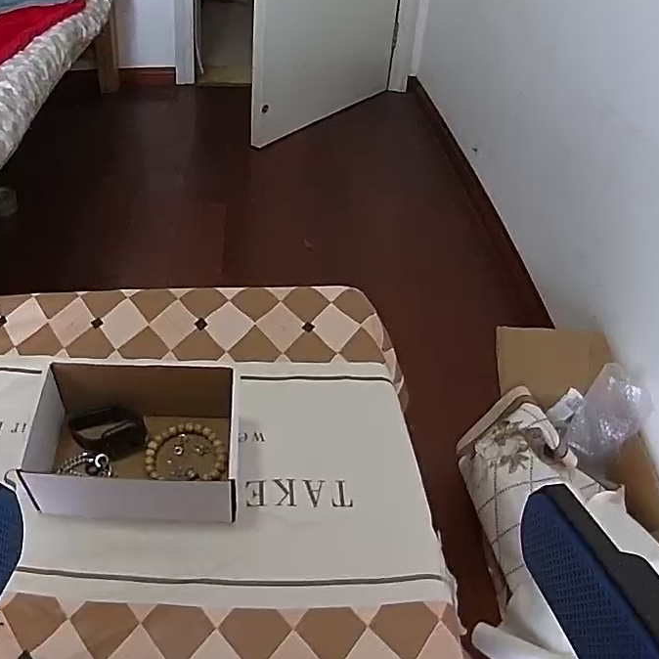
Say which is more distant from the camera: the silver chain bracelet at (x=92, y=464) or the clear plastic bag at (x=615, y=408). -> the clear plastic bag
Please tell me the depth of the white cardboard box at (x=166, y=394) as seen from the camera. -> 56.6 cm
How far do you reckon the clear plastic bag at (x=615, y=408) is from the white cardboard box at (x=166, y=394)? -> 74.1 cm
